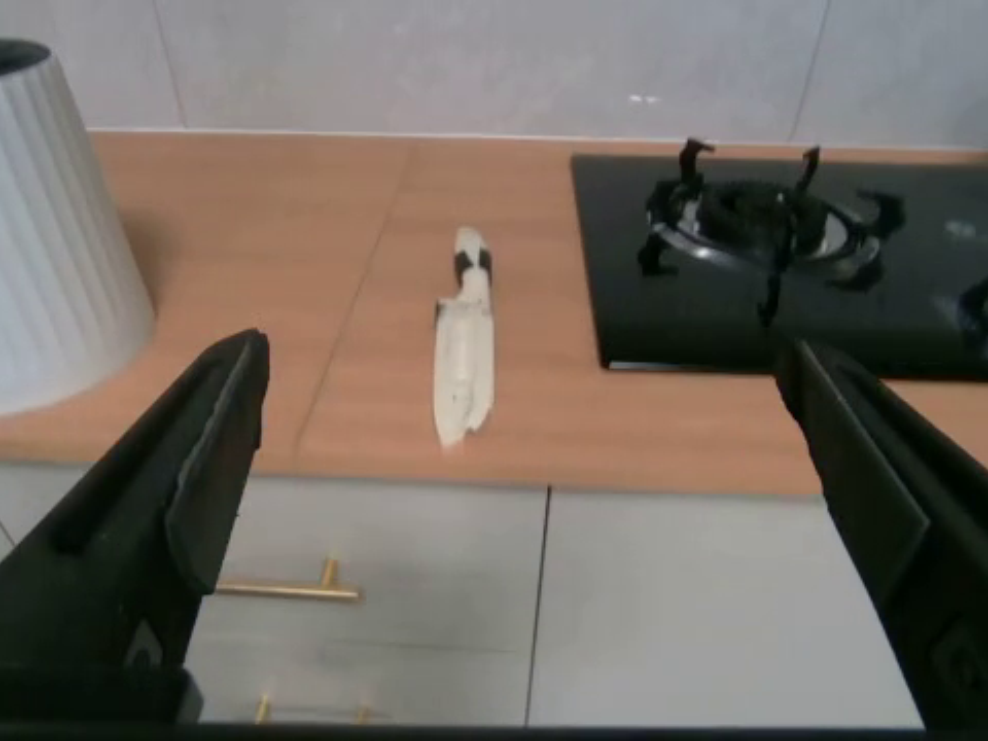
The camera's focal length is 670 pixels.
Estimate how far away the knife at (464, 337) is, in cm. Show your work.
True size ≈ 4.2 cm
Edge pixels: (435, 337), (492, 337)
Size in pixels = 492 − 435 = 57 px
Distance from the camera = focal length × true size / size in pixels = 670 × 4.2 / 57 = 49.4 cm
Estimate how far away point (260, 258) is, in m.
0.606
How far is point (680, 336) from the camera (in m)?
0.504
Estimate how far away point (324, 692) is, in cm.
66.2
